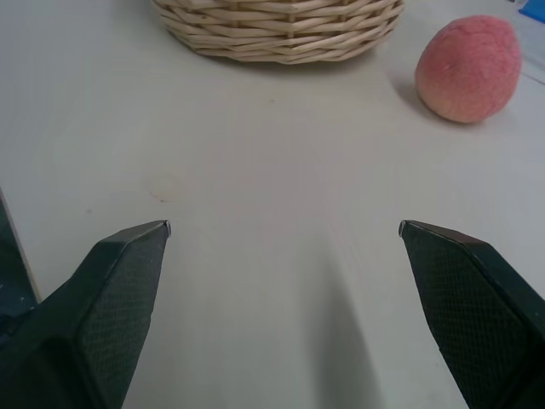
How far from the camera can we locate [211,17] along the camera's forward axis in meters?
0.207

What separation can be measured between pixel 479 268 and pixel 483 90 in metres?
0.179

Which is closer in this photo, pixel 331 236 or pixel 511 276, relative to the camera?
pixel 511 276

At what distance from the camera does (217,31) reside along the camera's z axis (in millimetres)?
211

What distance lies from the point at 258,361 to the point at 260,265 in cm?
3.9

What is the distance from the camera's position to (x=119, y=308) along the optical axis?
6.7cm

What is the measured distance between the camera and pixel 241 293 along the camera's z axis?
136 mm

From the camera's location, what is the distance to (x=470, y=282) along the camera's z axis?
6.9cm

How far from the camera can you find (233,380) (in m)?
0.116

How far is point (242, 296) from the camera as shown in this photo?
13.6cm

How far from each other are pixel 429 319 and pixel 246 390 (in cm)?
6.6

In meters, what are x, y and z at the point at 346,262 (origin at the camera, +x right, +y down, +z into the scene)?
(0.035, 0.026, 0.150)

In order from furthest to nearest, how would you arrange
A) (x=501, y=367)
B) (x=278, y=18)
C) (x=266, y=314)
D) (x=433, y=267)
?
(x=278, y=18) → (x=266, y=314) → (x=433, y=267) → (x=501, y=367)

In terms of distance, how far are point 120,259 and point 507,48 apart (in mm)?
234

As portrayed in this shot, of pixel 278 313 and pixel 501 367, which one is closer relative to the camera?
pixel 501 367

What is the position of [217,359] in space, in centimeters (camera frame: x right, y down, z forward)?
(-1.8, 5.5, 11.9)

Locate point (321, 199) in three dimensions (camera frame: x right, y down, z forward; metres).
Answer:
(0.028, -0.002, 0.174)

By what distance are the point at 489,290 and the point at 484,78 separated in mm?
183

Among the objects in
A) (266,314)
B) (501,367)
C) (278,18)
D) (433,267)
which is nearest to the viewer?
(501,367)

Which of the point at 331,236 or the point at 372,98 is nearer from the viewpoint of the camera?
the point at 331,236

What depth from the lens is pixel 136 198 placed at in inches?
6.43

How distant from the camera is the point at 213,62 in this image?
0.235 m
